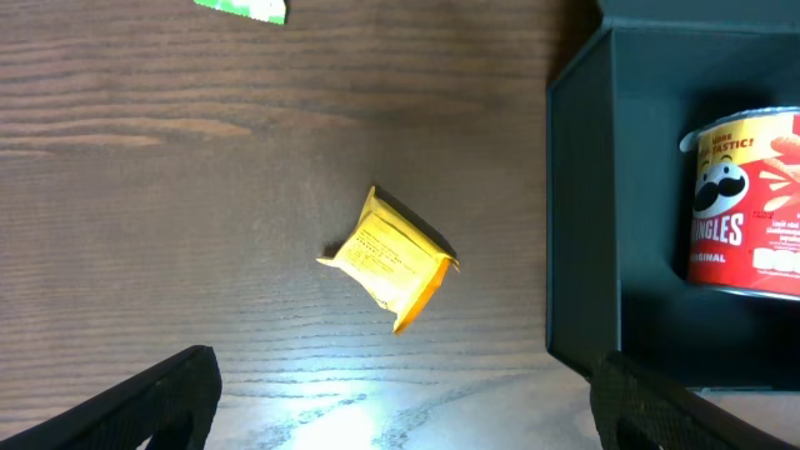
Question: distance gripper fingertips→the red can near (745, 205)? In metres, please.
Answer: Approximately 0.230 m

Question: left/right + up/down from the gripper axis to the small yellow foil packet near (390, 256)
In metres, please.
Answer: Left 0.007 m / down 0.053 m

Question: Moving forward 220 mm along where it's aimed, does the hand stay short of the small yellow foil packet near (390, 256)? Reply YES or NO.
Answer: NO

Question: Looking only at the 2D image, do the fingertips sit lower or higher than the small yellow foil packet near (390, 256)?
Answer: Lower

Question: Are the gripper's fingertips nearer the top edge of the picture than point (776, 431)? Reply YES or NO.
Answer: YES

